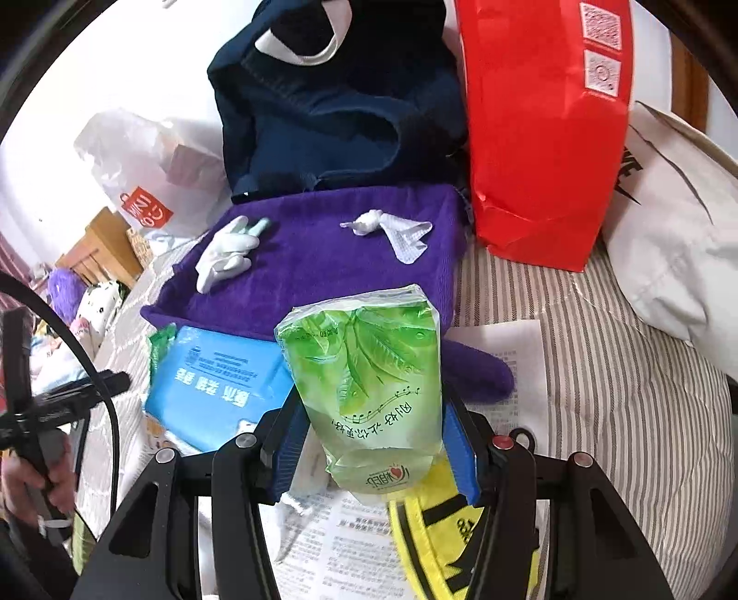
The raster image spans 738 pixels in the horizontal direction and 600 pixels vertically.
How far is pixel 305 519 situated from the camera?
15.1 cm

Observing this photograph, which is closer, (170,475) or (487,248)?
(170,475)

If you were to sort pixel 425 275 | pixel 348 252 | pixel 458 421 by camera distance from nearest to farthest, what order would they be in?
pixel 458 421 → pixel 425 275 → pixel 348 252

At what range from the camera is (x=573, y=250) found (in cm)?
20.0

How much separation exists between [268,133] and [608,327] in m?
0.503

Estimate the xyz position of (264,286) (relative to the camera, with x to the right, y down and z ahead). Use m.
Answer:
(-0.119, -0.030, 0.290)

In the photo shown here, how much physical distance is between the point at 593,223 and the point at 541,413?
0.156m

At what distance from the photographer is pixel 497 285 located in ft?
0.757

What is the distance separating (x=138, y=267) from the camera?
73.9cm

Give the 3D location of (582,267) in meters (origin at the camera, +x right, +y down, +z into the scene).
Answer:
(0.194, -0.044, 0.211)

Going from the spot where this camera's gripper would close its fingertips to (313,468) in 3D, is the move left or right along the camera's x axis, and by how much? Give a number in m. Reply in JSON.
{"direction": "left", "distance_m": 0.037}

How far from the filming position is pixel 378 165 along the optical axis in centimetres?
30.7

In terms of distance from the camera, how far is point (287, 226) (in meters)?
0.350

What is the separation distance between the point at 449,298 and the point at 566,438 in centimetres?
13.0

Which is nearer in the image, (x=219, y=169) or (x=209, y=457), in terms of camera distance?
(x=209, y=457)

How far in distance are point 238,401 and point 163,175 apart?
15.88 inches

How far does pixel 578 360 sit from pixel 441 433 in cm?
14.8

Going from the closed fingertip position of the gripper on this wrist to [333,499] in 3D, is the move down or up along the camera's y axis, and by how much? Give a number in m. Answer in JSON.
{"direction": "down", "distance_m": 0.087}

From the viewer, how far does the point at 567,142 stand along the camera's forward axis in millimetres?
131

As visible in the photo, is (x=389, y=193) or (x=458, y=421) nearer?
(x=458, y=421)

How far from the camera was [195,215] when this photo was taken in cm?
40.2

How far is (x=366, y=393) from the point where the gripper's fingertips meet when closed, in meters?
0.034

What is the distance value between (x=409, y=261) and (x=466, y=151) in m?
0.172

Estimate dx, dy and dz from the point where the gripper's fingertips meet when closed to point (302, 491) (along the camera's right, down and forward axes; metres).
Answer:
(-0.042, 0.065, 0.007)

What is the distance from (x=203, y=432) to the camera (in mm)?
143

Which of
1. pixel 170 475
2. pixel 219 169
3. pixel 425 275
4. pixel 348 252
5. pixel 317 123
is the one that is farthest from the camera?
pixel 219 169

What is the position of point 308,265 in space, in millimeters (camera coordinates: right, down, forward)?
(-71, -52, 294)
